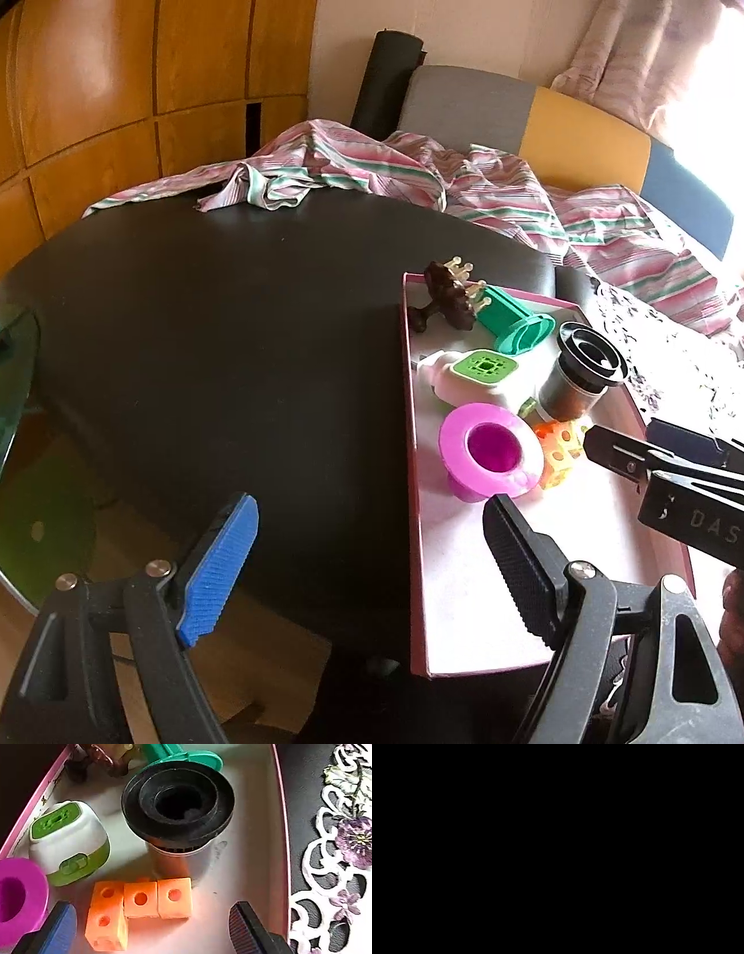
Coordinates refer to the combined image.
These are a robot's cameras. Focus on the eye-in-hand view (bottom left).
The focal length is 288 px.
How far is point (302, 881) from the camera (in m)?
0.178
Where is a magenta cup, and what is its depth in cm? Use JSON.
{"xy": [5, 900], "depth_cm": 15.5}
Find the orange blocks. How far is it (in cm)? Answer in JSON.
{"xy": [138, 907], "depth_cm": 16.1}
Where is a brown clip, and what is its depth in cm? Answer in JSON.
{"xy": [105, 744], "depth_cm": 22.5}
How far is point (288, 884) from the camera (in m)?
0.145
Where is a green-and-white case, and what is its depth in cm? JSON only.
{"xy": [69, 841], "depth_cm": 16.1}
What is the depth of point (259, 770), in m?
0.238
